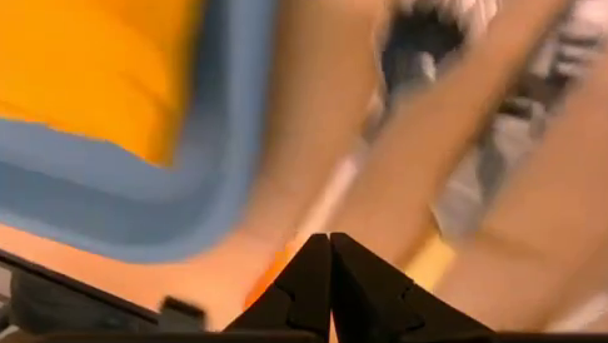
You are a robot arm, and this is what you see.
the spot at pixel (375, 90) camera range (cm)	13.7
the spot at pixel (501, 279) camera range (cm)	16.1
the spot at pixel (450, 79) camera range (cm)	13.0
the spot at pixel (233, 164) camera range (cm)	14.0
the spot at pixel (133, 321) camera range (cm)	23.3
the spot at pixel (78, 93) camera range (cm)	14.7
